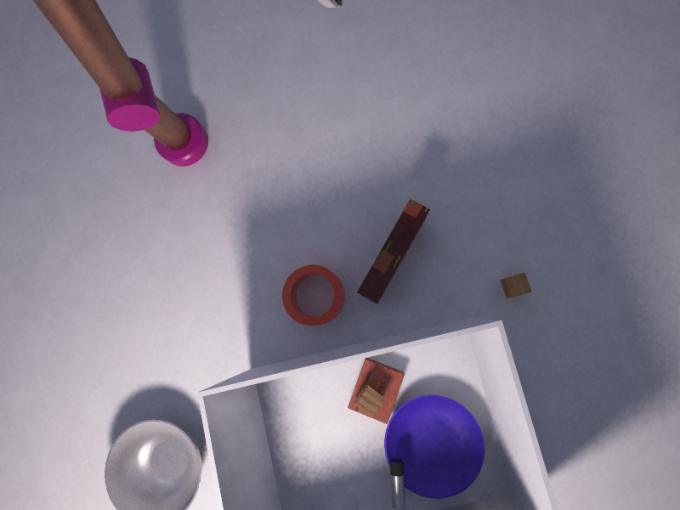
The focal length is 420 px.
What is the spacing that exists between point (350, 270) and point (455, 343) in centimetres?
22.3

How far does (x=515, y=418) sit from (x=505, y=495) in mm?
233

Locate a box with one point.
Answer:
[393,252]

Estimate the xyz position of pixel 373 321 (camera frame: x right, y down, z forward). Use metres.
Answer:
(0.060, 0.119, 0.754)

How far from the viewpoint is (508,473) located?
0.690 metres

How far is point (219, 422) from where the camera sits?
1.892ft

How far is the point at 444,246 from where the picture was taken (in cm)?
75.9

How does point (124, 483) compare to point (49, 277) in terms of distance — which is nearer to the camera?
point (124, 483)

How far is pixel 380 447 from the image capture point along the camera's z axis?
2.371 feet

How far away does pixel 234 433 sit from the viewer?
61.4 cm

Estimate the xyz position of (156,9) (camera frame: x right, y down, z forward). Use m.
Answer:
(-0.384, -0.515, 0.884)

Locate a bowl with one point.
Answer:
(435, 445)

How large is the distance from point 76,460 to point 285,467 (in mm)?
392

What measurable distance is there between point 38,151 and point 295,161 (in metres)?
0.540

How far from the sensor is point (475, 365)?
28.51 inches

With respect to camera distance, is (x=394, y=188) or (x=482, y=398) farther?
(x=394, y=188)

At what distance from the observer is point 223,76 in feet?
2.782

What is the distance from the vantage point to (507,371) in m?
0.535

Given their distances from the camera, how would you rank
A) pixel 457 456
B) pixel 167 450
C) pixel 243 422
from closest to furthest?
pixel 243 422, pixel 457 456, pixel 167 450
